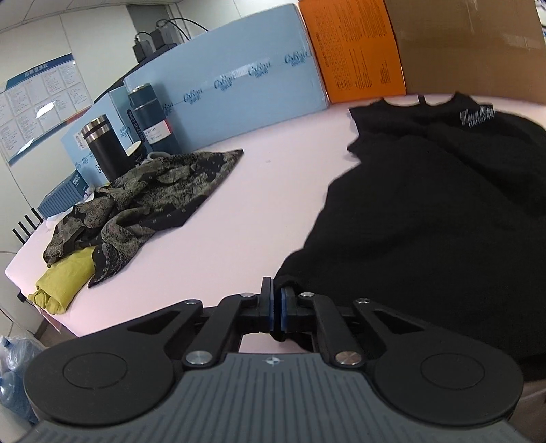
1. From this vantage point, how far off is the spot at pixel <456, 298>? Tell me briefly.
About 118 mm.
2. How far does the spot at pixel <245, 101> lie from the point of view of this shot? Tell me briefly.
Approximately 554 mm.
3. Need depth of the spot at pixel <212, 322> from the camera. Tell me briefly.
It's roughly 82 mm from the lens.
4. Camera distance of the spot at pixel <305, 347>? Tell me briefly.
Looks like 145 mm.
